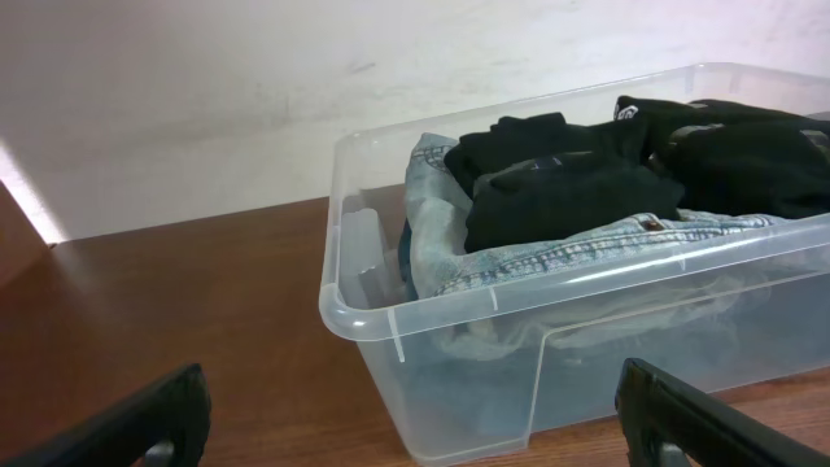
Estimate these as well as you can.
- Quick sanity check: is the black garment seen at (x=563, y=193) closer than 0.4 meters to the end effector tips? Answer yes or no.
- yes
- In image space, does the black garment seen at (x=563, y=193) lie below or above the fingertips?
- above
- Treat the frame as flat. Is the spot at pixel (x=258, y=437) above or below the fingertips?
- below
